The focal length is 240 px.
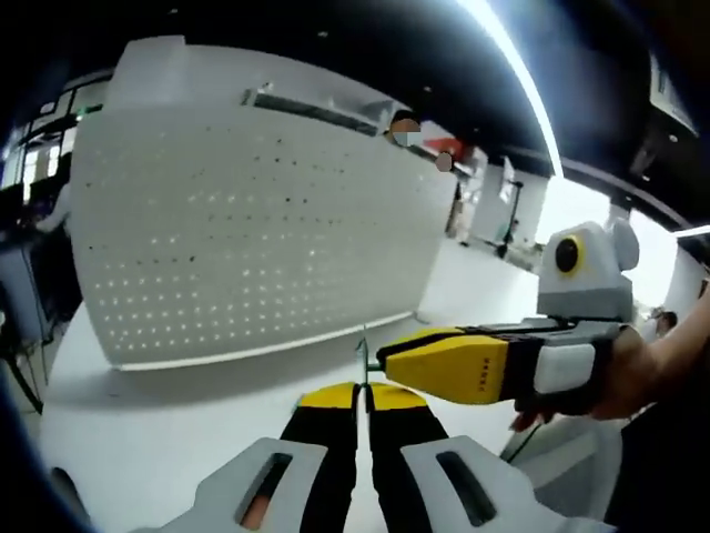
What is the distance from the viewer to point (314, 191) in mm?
317

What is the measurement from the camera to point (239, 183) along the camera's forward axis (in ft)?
0.821

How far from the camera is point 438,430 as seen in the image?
0.061 m

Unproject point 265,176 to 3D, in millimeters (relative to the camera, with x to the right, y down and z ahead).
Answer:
(-118, -121, 267)

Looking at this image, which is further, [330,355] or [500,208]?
[500,208]

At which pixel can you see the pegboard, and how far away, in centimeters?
[255,244], 29.7 centimeters

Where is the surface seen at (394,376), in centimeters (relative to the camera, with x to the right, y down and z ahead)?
(1.5, 4.4, 9.1)

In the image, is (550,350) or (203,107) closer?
(550,350)

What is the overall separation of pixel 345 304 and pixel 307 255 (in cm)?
13.9

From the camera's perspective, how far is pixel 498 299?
0.850 metres

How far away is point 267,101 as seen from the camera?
1737 mm

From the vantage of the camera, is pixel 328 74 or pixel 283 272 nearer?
pixel 283 272

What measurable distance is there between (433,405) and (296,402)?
216 mm

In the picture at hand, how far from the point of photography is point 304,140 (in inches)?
10.79

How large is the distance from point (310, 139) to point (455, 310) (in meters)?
0.622

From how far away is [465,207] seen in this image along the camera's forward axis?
4167mm

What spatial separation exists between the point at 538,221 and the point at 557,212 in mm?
522

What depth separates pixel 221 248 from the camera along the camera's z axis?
26.8 cm
